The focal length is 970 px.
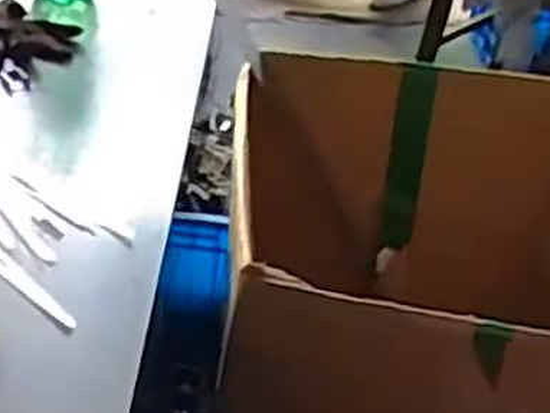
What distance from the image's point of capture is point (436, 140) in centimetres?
137.9

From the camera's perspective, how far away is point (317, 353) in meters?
1.041

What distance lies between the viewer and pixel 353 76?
1.339 metres

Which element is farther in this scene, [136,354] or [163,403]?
[163,403]

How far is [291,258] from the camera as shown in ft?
4.917

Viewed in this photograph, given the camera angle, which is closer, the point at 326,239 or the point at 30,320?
the point at 30,320

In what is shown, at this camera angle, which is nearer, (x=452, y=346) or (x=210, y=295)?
(x=452, y=346)

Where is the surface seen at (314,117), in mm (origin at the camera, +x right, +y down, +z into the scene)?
(54, -124, 1370)

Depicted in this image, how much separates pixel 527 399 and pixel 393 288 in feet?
1.702

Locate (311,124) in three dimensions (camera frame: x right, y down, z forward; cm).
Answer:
(5.0, -11.4, 137.7)

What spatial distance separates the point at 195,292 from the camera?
5.221 ft

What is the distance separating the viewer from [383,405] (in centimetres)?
107.6

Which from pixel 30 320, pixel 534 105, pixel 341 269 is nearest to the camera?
pixel 30 320

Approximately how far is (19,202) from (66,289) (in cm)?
15.3

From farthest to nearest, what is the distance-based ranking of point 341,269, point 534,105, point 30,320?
point 341,269 > point 534,105 > point 30,320

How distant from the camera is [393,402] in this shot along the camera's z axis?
1066 mm

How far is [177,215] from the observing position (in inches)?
63.08

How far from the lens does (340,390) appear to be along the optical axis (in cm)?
108.6

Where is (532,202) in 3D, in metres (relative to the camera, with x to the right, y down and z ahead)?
(0.366, -0.005, 1.431)

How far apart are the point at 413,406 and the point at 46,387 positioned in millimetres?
412

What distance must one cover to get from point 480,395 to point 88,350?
0.409 m

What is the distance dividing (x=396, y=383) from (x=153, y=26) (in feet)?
2.436

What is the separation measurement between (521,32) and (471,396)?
1461 mm
